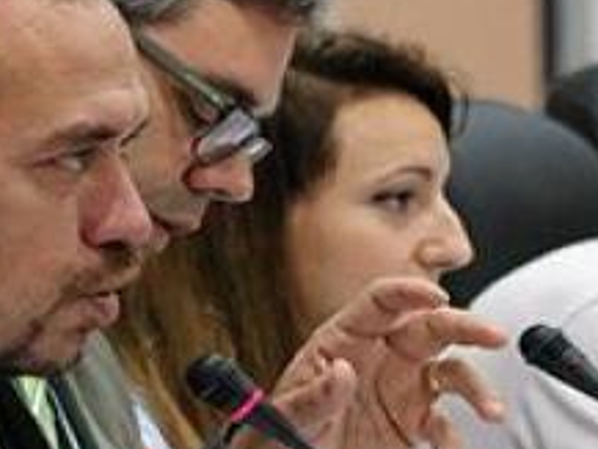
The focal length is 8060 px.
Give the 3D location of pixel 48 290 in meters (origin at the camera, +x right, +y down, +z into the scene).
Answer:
(-0.15, 0.04, 4.81)

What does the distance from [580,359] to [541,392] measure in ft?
5.36

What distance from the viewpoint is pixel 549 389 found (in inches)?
281

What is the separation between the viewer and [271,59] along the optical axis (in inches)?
231

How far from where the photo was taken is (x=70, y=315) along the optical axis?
4.86m

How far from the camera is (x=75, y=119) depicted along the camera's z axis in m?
4.80

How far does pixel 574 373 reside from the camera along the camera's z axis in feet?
18.1

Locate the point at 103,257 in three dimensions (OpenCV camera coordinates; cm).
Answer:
(-12, 2, 486)

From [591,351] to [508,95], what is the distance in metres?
3.61

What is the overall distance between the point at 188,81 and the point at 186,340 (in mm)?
669

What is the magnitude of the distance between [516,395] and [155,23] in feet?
5.13

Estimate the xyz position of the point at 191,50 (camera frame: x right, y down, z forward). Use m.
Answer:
(-0.08, -0.12, 5.75)

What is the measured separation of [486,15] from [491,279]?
2.69m

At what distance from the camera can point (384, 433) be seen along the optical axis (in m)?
5.41

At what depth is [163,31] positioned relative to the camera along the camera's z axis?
5715 millimetres

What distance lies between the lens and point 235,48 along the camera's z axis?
19.0 feet

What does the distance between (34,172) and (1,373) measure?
15 cm

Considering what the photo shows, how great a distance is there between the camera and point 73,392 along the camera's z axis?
590cm
